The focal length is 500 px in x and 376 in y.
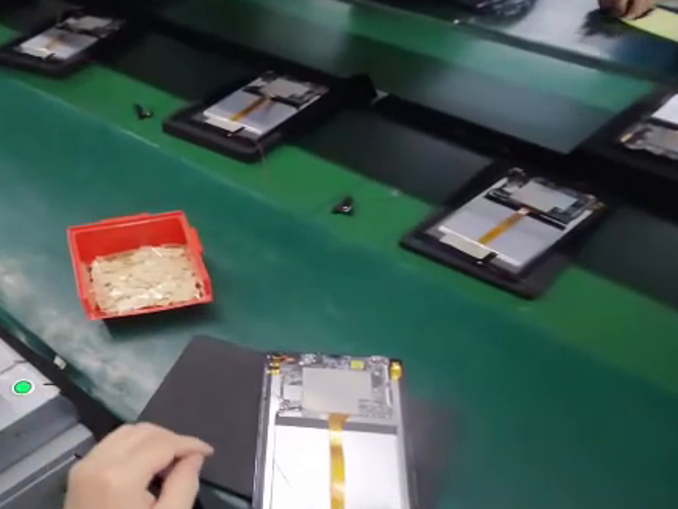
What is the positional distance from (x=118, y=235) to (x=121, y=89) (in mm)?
435

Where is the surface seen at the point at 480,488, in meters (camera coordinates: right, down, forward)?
(0.112, 0.244, 0.404)

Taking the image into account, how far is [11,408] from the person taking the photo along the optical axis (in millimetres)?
414

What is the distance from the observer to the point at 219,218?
0.596 meters

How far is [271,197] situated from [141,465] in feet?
1.525

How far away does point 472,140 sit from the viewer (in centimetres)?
79.8

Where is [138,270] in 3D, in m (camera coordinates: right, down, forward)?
(-0.208, 0.018, 0.502)

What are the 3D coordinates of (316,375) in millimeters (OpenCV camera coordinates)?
(-17, 139, 435)

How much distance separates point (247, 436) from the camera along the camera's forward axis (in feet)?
1.247

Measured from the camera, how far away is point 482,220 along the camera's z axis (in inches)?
25.78

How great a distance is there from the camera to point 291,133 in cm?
73.7

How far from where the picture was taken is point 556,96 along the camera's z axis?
3.820 ft

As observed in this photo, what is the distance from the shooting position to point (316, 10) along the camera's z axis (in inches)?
44.95

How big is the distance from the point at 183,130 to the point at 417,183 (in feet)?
1.060

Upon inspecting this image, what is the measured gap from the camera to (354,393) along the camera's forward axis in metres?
0.431

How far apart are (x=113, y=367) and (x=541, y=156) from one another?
2.142 feet
